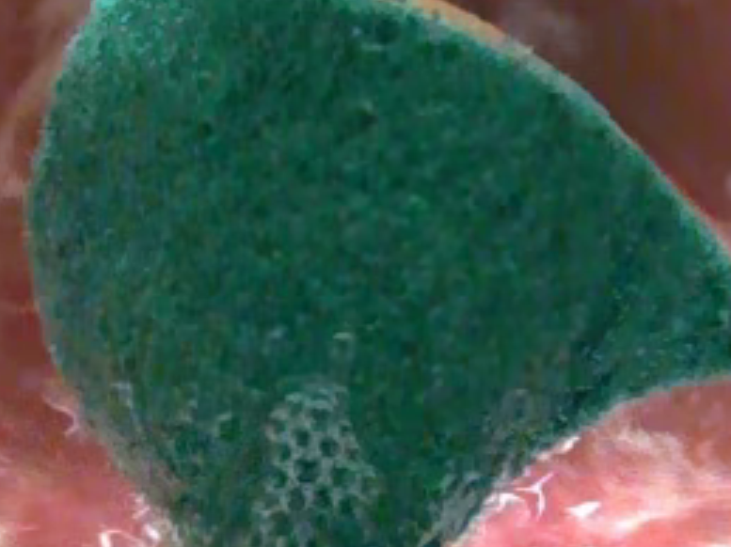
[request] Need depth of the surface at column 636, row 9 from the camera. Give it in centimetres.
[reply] 8.7
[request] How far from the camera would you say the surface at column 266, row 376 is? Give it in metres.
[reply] 0.075
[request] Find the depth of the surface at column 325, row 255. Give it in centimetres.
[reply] 7.4
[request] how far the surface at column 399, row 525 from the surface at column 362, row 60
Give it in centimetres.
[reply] 3.8
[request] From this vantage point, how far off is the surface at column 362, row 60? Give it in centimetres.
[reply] 7.3
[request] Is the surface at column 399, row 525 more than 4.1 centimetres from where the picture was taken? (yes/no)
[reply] Yes.
